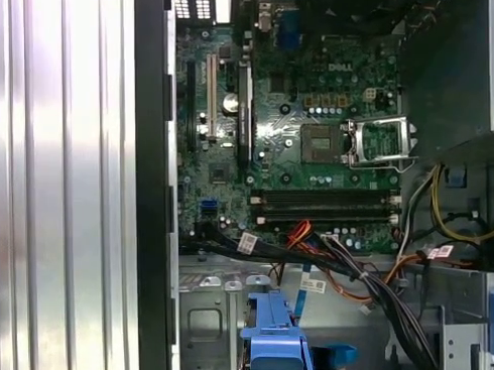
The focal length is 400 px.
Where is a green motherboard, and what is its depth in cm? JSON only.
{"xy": [328, 81], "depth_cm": 43.0}
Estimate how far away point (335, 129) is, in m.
0.43
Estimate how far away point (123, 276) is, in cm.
43.5
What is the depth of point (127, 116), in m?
0.43
